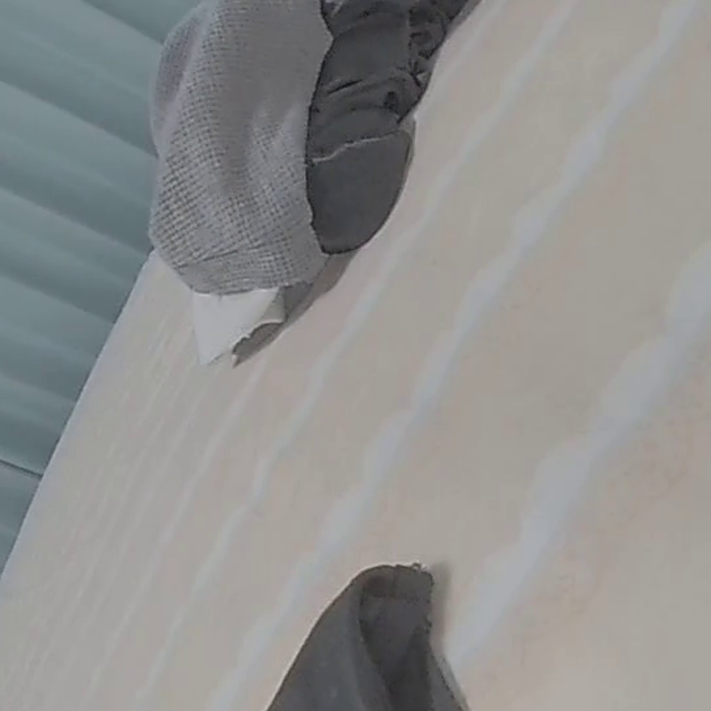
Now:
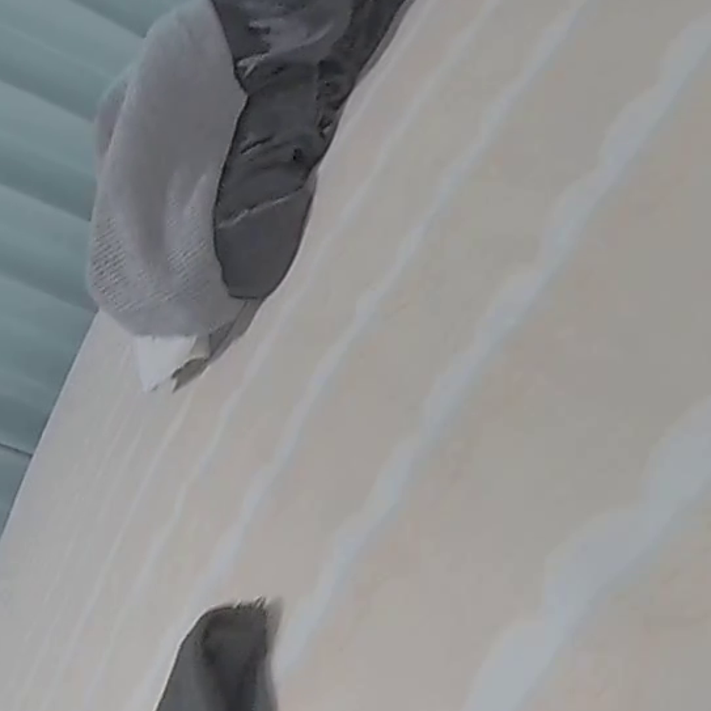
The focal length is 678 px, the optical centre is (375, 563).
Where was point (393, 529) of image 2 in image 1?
[648, 448]
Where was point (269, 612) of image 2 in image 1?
[432, 577]
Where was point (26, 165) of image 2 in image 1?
[41, 174]
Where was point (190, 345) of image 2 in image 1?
[266, 303]
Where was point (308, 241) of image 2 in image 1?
[415, 183]
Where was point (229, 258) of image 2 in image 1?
[321, 199]
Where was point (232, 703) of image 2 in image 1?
[396, 695]
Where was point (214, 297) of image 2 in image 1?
[301, 243]
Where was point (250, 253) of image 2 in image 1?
[344, 195]
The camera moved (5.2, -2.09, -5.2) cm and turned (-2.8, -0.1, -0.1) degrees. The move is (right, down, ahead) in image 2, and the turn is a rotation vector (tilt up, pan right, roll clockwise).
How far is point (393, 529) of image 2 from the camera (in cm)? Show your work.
Same point in image 1: (648, 448)
Lens distortion: too large to triangulate
Depth ≈ 18.4 cm
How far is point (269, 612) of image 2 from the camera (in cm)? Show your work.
Same point in image 1: (432, 577)
Lens distortion: small
Corrected for the turn = (432, 577) rotated by (2.8, 0.1, 0.1) degrees = (433, 544)
Disparity in x = 433 − 269 = 164 px
Pixels from centre = 433 − 375 = 58 px
Depth = (focal length × move right − pixels from centre × move ahead) / disparity = (678 × 5.2 − 58 × (-5.2)) / 164 = (3525.6 − (-301.6)) / 164 = 3827.2 / 164 = 23.3 cm
